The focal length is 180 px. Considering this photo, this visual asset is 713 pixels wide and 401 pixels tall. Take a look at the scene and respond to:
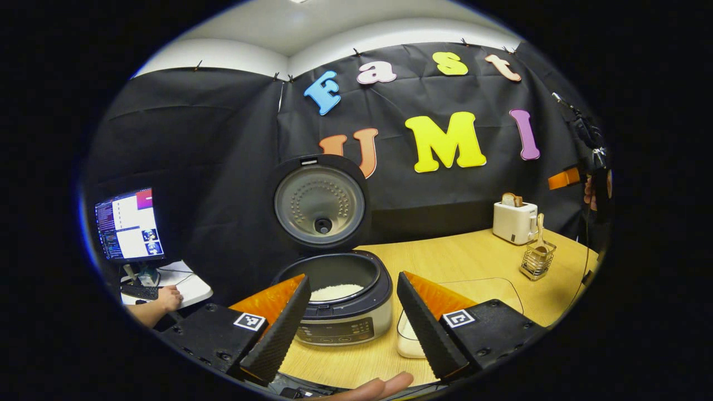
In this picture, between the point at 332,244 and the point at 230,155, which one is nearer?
the point at 332,244

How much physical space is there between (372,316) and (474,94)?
955 mm

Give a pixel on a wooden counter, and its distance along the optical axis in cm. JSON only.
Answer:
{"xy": [445, 261], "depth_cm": 49.3}

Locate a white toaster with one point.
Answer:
[515, 221]

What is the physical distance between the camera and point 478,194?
622mm

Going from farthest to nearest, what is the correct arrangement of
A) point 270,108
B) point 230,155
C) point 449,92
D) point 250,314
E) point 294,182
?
1. point 270,108
2. point 230,155
3. point 449,92
4. point 294,182
5. point 250,314

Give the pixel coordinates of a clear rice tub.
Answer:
(409, 340)

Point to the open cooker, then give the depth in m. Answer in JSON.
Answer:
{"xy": [340, 303], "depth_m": 0.199}

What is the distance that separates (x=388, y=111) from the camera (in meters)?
0.713

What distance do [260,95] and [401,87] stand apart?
0.833 m

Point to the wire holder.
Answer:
(537, 260)

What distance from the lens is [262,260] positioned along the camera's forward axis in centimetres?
80.2

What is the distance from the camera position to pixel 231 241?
695 millimetres

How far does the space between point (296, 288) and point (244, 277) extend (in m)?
0.868

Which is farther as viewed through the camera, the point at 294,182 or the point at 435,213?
the point at 435,213

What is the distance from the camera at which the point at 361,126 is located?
2.563ft

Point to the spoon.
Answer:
(539,231)

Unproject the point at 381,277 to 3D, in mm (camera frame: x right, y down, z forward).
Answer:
(43, 135, 256)

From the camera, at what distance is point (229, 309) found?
0.061m

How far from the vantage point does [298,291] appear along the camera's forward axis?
0.364 feet

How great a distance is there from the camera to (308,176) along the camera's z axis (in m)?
0.331

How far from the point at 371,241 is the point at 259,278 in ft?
2.112

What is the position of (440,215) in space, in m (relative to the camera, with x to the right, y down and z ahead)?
(0.372, 0.064, 0.707)
